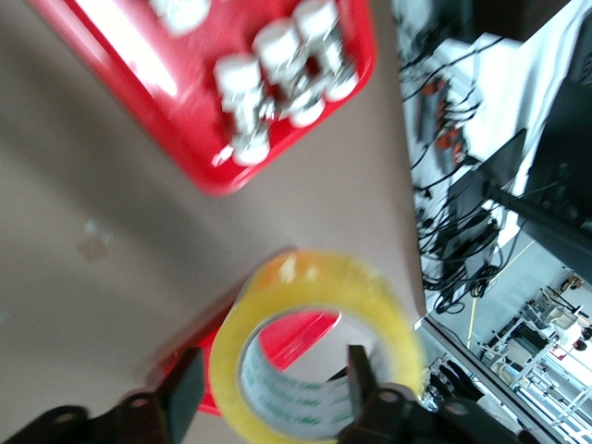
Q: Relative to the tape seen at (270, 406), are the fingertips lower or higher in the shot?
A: higher
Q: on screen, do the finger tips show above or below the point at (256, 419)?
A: above
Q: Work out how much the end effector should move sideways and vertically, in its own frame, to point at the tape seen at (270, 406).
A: left by 0.3 in; down by 2.6 in
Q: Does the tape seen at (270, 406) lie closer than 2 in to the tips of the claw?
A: no
